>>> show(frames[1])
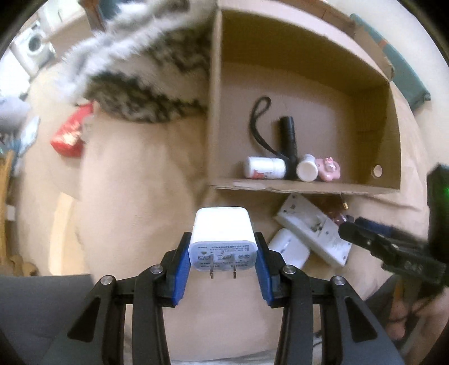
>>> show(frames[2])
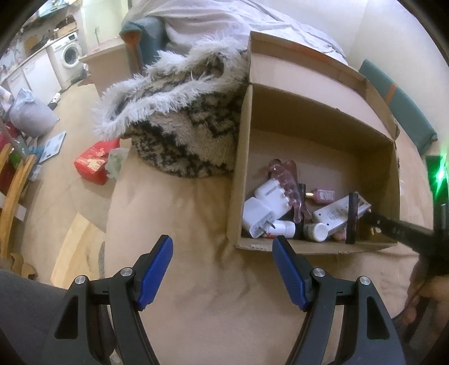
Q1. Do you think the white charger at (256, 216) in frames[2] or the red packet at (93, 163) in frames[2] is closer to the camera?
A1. The white charger

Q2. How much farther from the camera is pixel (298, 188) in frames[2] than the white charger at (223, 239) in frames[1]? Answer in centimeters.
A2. 14.1 cm

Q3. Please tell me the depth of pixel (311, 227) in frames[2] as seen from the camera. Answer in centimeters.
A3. 21.6 cm

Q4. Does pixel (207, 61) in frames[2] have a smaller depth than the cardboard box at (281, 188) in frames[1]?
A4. No

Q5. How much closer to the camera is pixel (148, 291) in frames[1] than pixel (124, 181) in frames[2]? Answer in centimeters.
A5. 20.5 cm

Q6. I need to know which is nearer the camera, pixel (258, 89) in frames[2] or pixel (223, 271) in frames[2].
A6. Pixel (258, 89) in frames[2]

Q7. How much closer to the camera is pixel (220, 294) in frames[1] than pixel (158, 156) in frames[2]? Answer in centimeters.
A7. 8.3 cm

